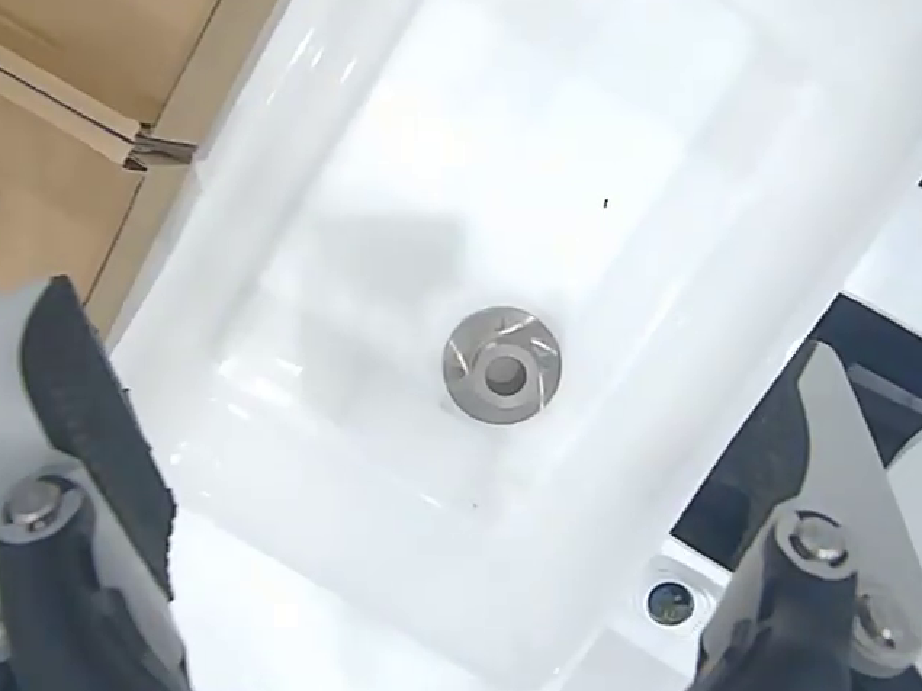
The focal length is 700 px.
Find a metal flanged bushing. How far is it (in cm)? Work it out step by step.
Location: (501, 363)
Endpoints: (442, 365), (561, 365)
Size in pixels = 561 − 442 = 119 px
Actual size ≈ 5.6 cm
Distance from the camera = focal length × actual size ÷ size in pixels = 700 × 5.6 ÷ 119 = 32.9 cm
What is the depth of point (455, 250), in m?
0.326
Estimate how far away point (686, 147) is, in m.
0.322
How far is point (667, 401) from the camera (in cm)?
34.2
